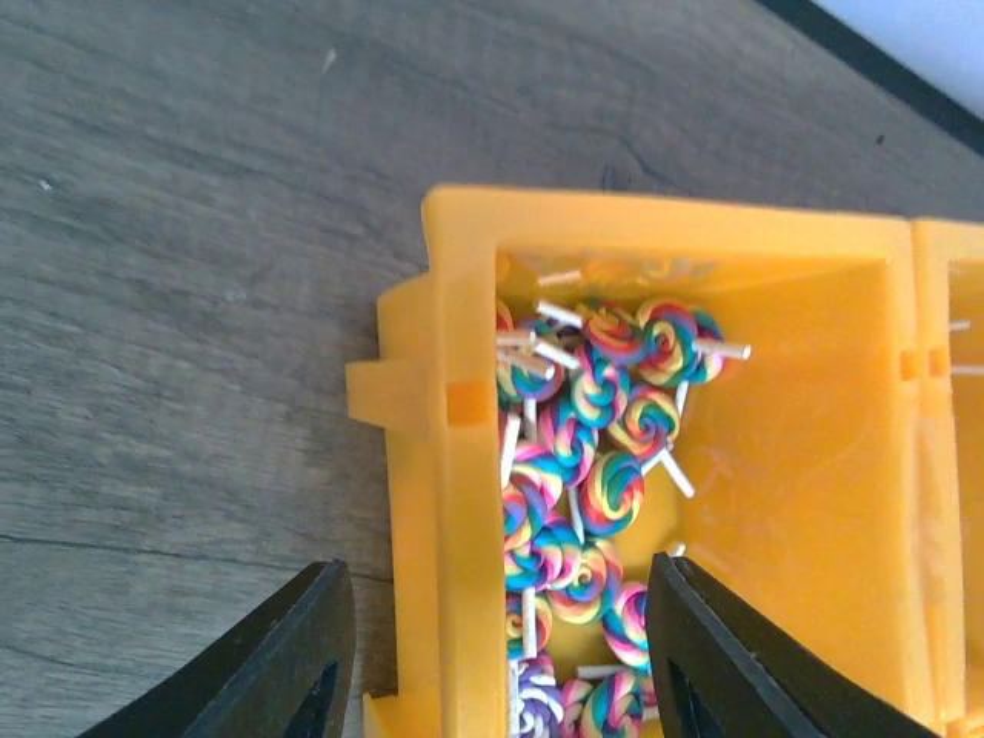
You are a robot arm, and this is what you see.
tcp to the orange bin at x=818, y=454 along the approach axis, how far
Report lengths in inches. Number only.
2.5

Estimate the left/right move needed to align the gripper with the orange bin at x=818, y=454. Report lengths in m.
right 0.085

